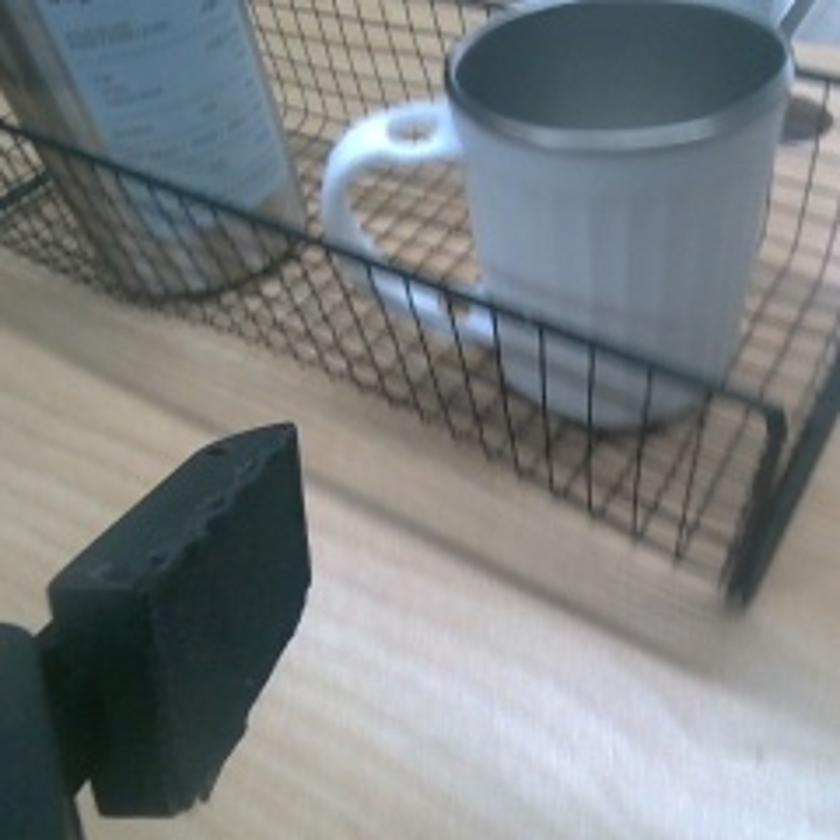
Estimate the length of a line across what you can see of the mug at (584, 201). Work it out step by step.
Physical size ≈ 11.3 cm
Edges: (334, 147), (759, 239)
Apparent size = √((759 - 334)² + (239 - 147)²) = 435 px
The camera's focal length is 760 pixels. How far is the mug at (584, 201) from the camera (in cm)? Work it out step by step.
Distance from the camera = focal length · physical size / apparent size = 760 · 11.3 / 435 = 19.7 cm
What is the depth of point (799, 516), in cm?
22.1
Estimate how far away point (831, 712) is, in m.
0.185
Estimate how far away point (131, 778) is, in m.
0.065
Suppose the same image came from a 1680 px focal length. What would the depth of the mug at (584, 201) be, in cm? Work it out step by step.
Distance from the camera = focal length · physical size / apparent size = 1680 · 11.3 / 435 = 43.6 cm
